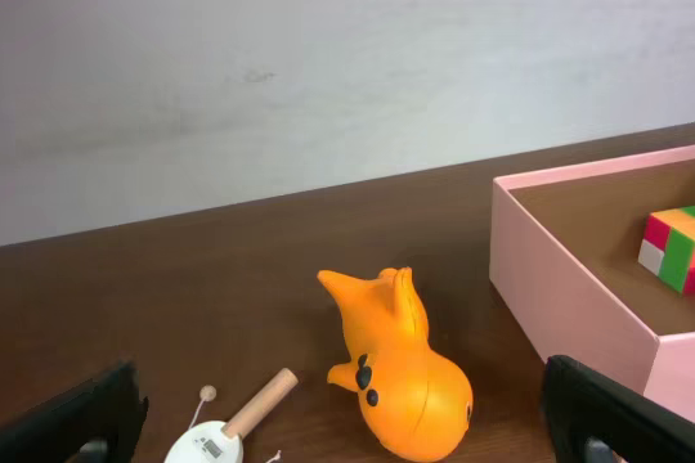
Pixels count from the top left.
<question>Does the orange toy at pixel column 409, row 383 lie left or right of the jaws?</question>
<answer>I'd say right.</answer>
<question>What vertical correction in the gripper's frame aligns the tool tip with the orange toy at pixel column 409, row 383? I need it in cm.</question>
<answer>Shift 9.9 cm down.</answer>
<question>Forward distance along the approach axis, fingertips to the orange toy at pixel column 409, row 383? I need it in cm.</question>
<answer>About 9.4 cm along the axis.</answer>
